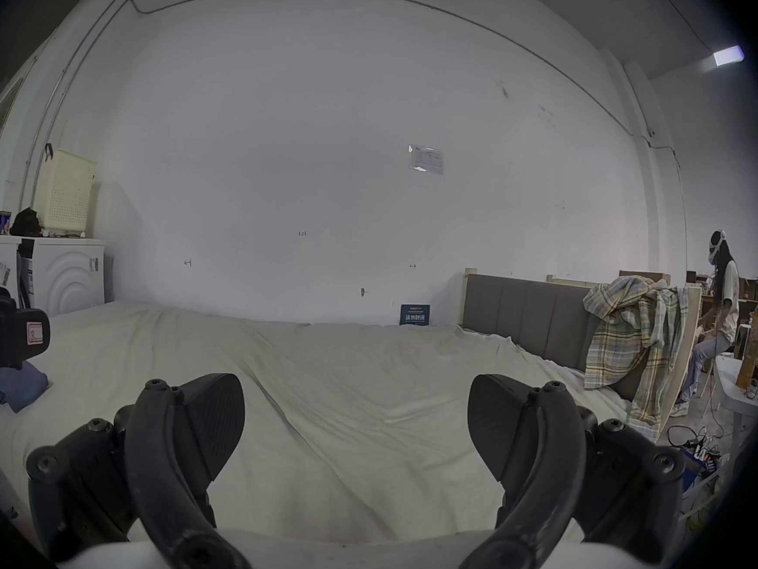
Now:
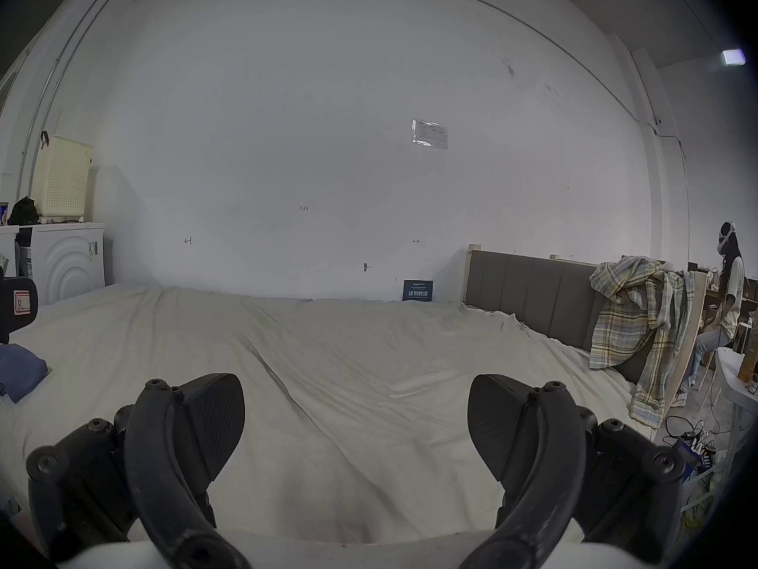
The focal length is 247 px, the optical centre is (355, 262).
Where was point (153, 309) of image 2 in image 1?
[153, 329]
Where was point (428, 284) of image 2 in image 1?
[425, 308]
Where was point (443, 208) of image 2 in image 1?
[439, 232]
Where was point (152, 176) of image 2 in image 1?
[154, 196]
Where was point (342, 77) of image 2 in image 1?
[340, 103]
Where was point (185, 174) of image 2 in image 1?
[186, 196]
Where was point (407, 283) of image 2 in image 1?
[404, 307]
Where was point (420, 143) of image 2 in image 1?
[416, 169]
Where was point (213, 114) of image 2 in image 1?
[214, 137]
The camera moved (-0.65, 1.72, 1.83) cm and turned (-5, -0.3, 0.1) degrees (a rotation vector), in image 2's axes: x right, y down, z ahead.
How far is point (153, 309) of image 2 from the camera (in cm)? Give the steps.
Match in image 1: (153, 329)
Lens distortion: too large to triangulate
Depth ≈ 72.5 cm
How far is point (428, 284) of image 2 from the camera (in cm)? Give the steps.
Match in image 1: (425, 308)
Lens distortion: small
Without the rotation = (425, 308) rotated by (5, 0.3, -0.1) degrees = (426, 286)
Parallax in x = 426 - 428 = -2 px, too small to triangulate
Depth ≈ 134.8 cm
